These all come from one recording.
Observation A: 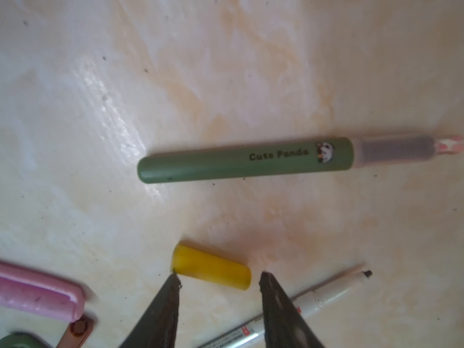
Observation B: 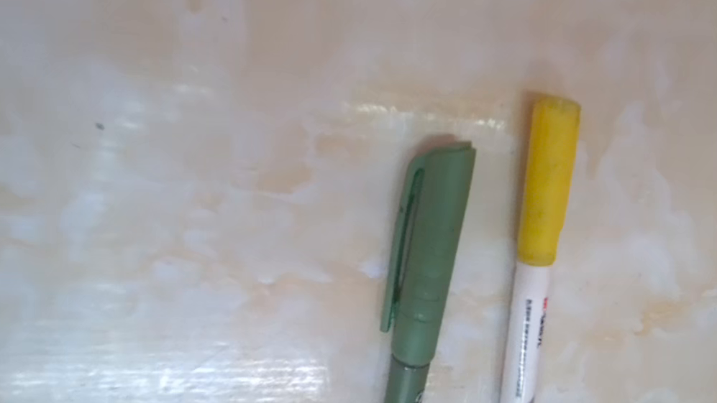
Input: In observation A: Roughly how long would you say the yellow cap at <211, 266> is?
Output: around 4.3 cm
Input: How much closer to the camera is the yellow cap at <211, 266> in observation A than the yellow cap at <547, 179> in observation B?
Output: 2.7 cm
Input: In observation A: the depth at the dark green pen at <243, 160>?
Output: around 7.4 cm
